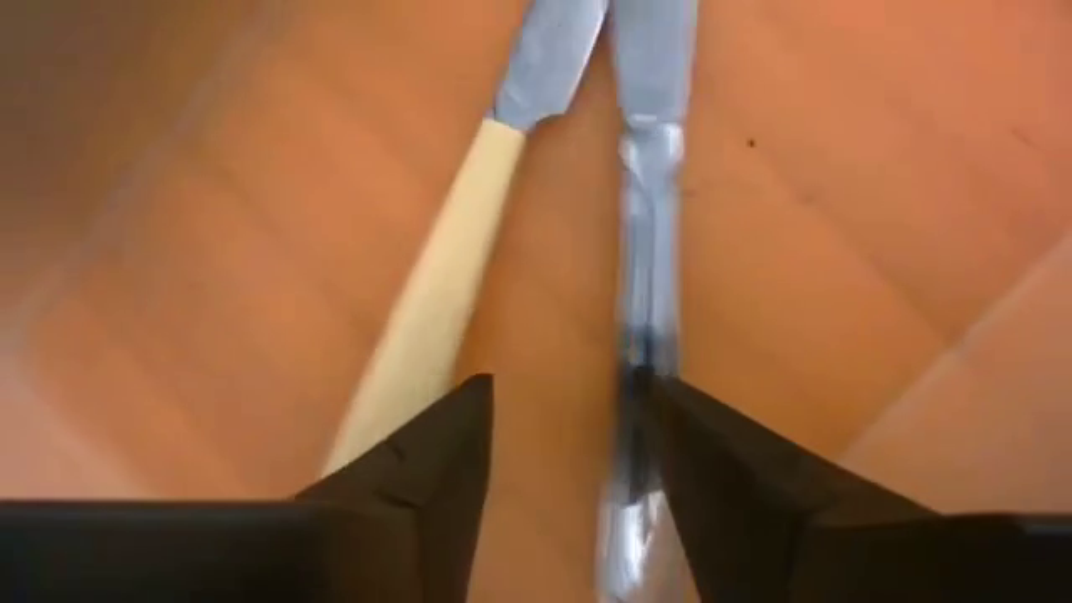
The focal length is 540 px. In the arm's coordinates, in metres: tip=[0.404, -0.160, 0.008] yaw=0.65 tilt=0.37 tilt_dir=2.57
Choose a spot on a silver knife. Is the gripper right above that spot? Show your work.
Silver knife: at (642, 555)
Going straight down, the gripper lands at: (585, 388)
Offset right in the image ≈ 0.013 m
Offset up in the image ≈ -0.036 m
Image right, in the arm's axes = (cos(yaw), sin(yaw)) = (cos(0.65), sin(0.65)) = (0.796, 0.605)
Image up, in the arm's axes = (-sin(yaw), cos(yaw)) = (-0.605, 0.796)
Move = offset right × image right + offset up × image up = 0.013 × (0.796, 0.605) + (-0.036) × (-0.605, 0.796) = (0.032, -0.021) m
New position = tip + move = (0.404, -0.160) + (0.032, -0.021) = (0.436, -0.181) m
Length of the move = √(0.032² + (-0.021)²) = 0.038 m
Lined up (within 0.02 m)? 0.038 ≥ 0.02, so no
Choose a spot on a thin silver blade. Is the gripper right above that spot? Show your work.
Thin silver blade: at (572, 41)
Going straight down, the gripper lands at: (585, 388)
Offset right in the image ≈ -0.003 m
Offset up in the image ≈ 0.074 m
Image right, in the arm's axes = (cos(yaw), sin(yaw)) = (cos(0.65), sin(0.65)) = (0.796, 0.605)
Image up, in the arm's axes = (-sin(yaw), cos(yaw)) = (-0.605, 0.796)
Move = offset right × image right + offset up × image up = -0.003 × (0.796, 0.605) + 0.074 × (-0.605, 0.796) = (-0.047, 0.057) m
New position = tip + move = (0.404, -0.160) + (-0.047, 0.057) = (0.357, -0.103) m
Length of the move = √((-0.047)² + 0.057²) = 0.074 m
Lined up (within 0.02 m)? 0.074 ≥ 0.02, so no
